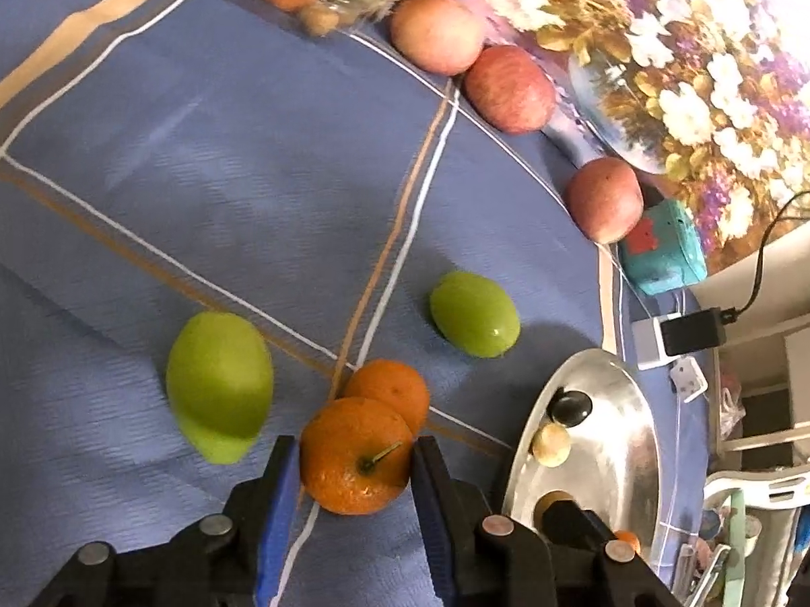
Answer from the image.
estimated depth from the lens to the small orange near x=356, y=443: 112 mm
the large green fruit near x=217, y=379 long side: 52 mm
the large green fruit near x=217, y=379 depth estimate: 126 mm
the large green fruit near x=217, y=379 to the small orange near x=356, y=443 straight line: 49 mm
